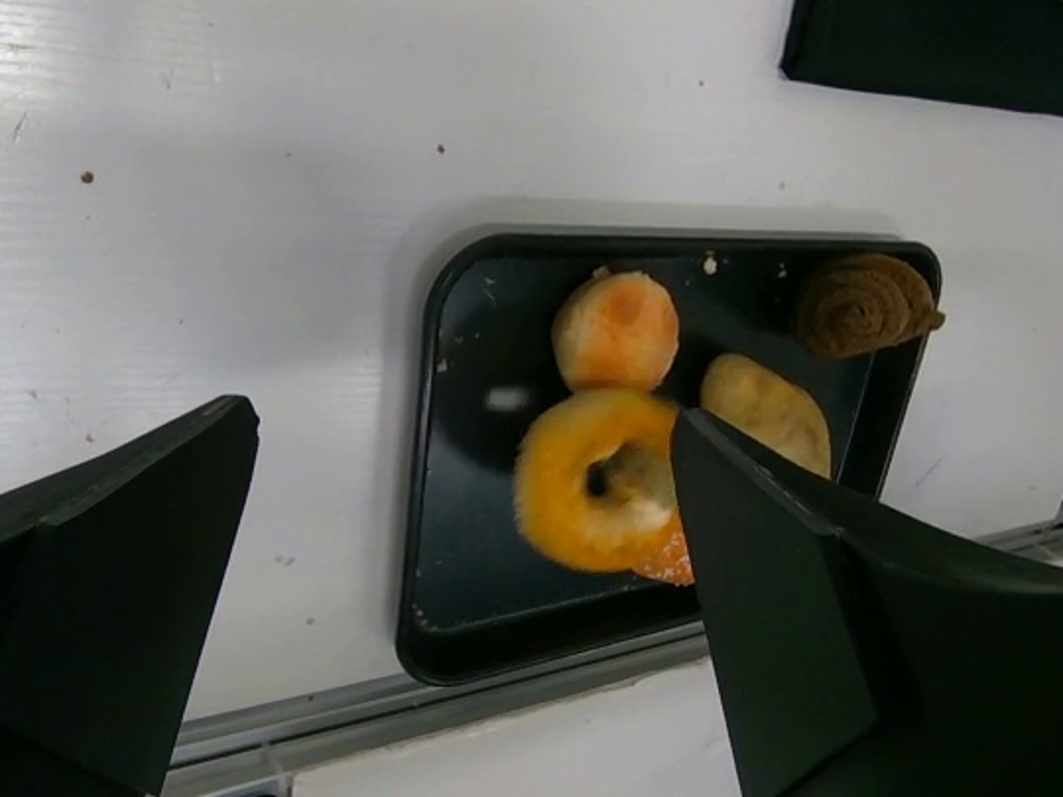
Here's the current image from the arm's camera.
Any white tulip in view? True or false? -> false
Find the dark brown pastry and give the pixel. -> x=865, y=302
